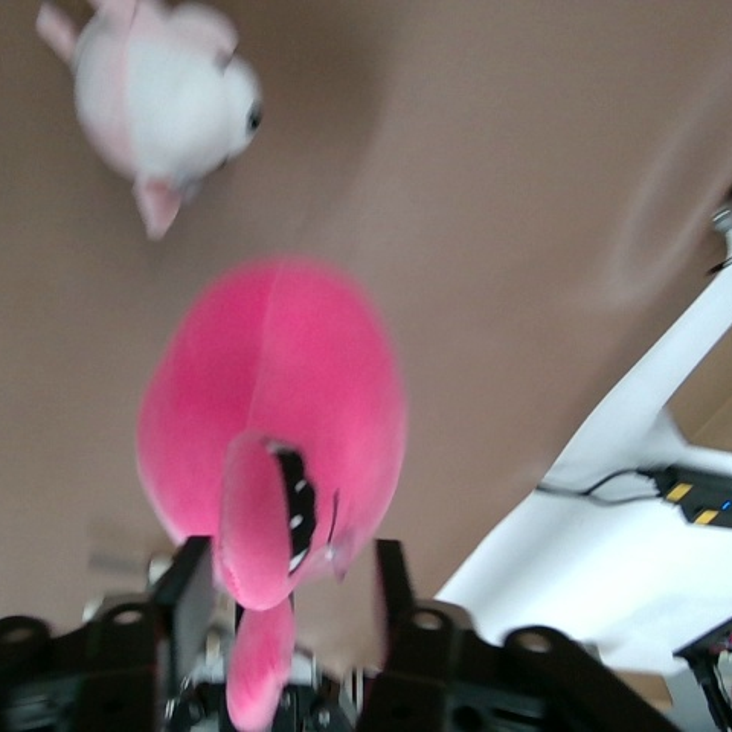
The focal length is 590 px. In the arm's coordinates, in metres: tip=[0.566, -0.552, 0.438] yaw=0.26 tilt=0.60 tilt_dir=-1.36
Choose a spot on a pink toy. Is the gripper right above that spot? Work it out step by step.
Pink toy: at (272, 423)
Going straight down, the gripper lands at: (300, 498)
Gap right in the picture ≈ -0.012 m
Gap up in the picture ≈ 0.001 m
Picture right, in the arm's axes = (cos(yaw), sin(yaw)) = (cos(0.26), sin(0.26)) = (0.966, 0.257)
Picture up, in the arm's axes = (-sin(yaw), cos(yaw)) = (-0.257, 0.966)
Move = gap right × picture right + gap up × picture up = -0.012 × (0.966, 0.257) + 0.001 × (-0.257, 0.966) = (-0.012, -0.002) m
Goal = tip + move = (0.566, -0.552) + (-0.012, -0.002) = (0.554, -0.554) m
Distance to move = √((-0.012)² + (-0.002)²) = 0.012 m
Lined up (within 0.02 m)? 0.012 < 0.02, so yes
